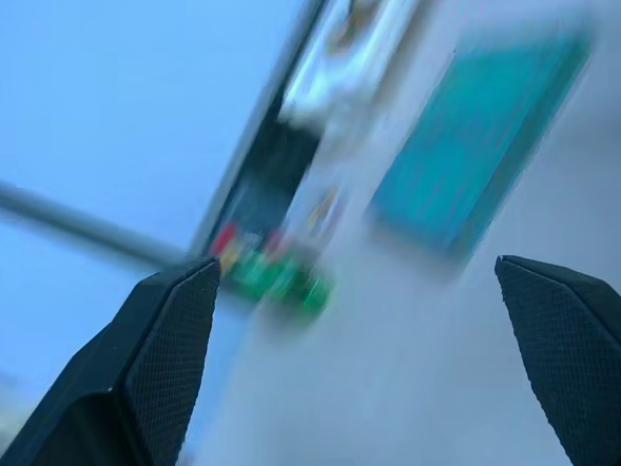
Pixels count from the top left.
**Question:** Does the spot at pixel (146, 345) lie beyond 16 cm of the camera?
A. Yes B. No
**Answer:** B

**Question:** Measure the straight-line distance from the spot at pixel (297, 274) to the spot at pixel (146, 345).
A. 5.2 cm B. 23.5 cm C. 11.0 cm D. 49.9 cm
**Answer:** D

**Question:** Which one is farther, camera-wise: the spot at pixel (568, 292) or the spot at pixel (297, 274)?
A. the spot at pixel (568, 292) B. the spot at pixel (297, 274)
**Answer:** B

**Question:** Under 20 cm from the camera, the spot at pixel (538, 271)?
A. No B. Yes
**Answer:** B

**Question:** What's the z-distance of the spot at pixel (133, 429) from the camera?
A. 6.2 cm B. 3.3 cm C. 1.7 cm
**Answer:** A

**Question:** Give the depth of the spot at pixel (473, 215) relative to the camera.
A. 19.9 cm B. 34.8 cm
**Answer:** B

